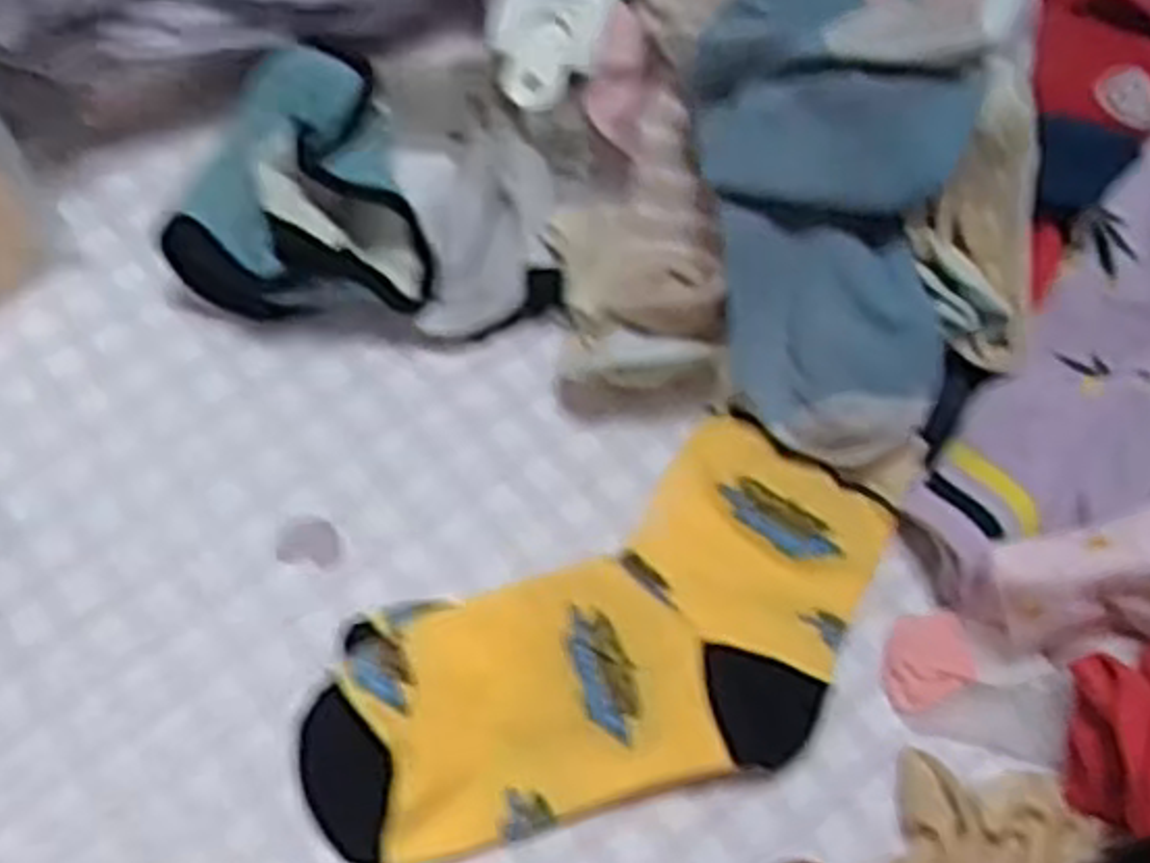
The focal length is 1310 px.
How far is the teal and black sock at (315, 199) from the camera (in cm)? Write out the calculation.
Edge pixels: (159, 247), (433, 249)
True span ≈ 11.3 cm
Apparent span = √((433 − 159)² + (249 − 247)²) = 274 px
Distance from the camera = focal length × true span / apparent span = 1310 × 11.3 / 274 = 54.0 cm
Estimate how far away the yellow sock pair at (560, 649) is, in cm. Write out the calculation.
Edge pixels: (326, 840), (892, 511)
True span ≈ 23.5 cm
Apparent span = √((892 − 326)² + (840 − 511)²) = 655 px
Distance from the camera = focal length × true span / apparent span = 1310 × 23.5 / 655 = 47.0 cm
